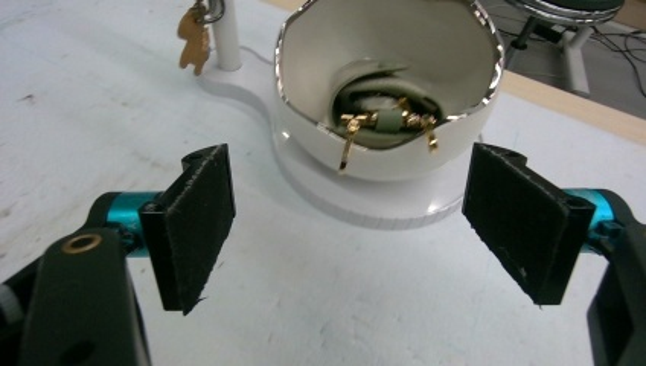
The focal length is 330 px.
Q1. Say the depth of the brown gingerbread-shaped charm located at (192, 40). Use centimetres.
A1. 24.5 cm

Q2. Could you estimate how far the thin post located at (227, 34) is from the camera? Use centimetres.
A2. 26.3 cm

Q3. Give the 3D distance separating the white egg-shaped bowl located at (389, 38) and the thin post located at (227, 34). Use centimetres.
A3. 12.7 cm

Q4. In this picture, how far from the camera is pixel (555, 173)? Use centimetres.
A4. 27.0 cm

